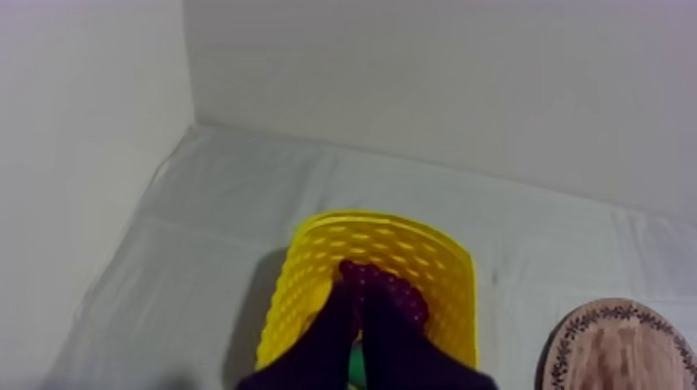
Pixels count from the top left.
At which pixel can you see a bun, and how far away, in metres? No bun in this image.
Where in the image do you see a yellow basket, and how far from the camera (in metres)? <310, 271>, 0.451 m
